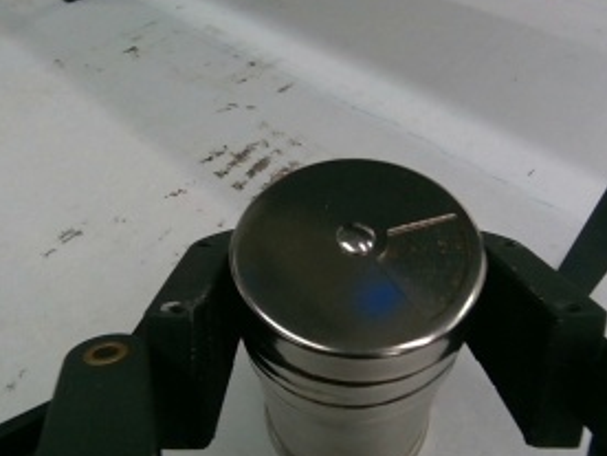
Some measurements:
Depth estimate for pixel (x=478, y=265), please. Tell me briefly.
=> Looks like 77 millimetres.
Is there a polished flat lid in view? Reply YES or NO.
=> YES
